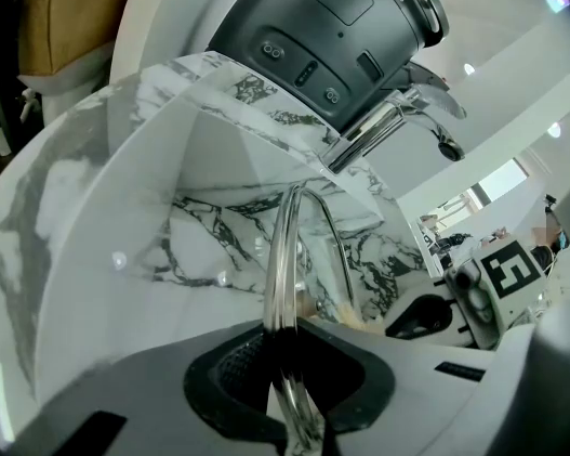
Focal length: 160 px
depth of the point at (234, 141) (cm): 16.4
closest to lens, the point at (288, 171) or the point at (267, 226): point at (288, 171)
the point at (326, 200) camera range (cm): 26.5
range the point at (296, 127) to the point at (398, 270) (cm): 33.1
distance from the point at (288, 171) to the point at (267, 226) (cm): 11.4
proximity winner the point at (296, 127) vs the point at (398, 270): point at (296, 127)
